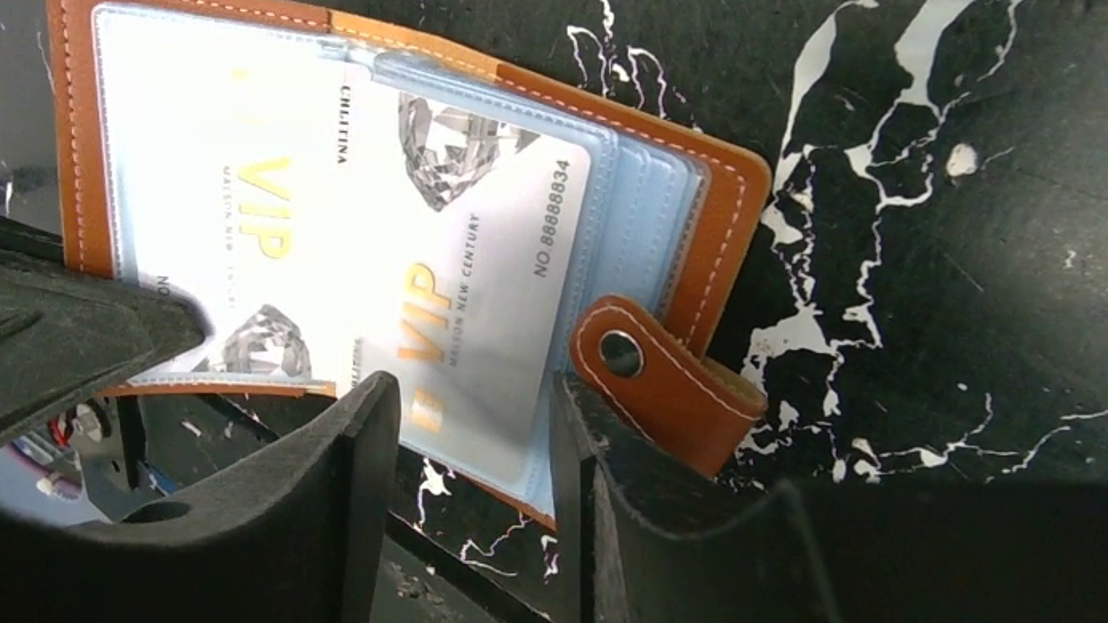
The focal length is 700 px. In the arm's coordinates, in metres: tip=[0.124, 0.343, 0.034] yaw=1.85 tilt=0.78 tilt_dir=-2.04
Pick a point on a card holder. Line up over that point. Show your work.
Card holder: at (677, 186)
Spot straight below the gripper: (488, 376)
Offset right in the image ≈ 0.038 m
Offset up in the image ≈ 0.045 m
Image right, in the arm's axes = (cos(yaw), sin(yaw)) = (cos(1.85), sin(1.85)) = (-0.276, 0.961)
Image up, in the arm's axes = (-sin(yaw), cos(yaw)) = (-0.961, -0.276)
Move = offset right × image right + offset up × image up = 0.038 × (-0.276, 0.961) + 0.045 × (-0.961, -0.276) = (-0.054, 0.024) m
New position = tip + move = (0.124, 0.343) + (-0.054, 0.024) = (0.070, 0.367) m
Distance to move = √((-0.054)² + 0.024²) = 0.059 m
Lined up before moving (within 0.02 m)? 0.059 ≥ 0.02, so no
